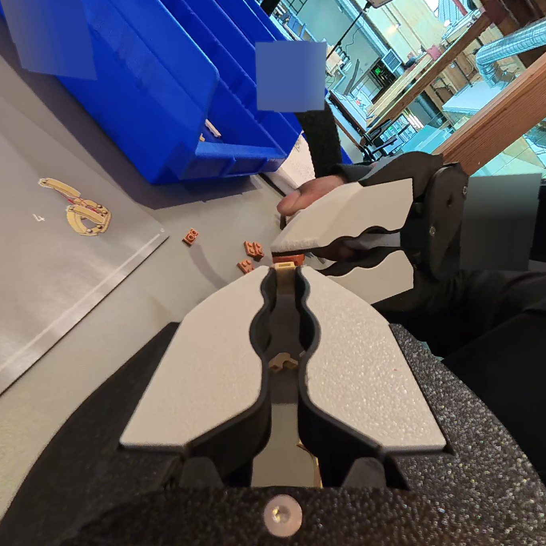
The depth of point 432,357 minus the depth of point 387,512 comes out to 3.4 centimeters.
Of point 107,246 and point 542,300, the one in front from the camera's view is point 107,246.
Of point 488,7 and point 319,153, the lower depth value goes to point 319,153.
Point 453,335 sits 39.6 centimeters from the camera.
Point 542,300 lies at a distance from point 319,153 of about 28.4 centimeters.
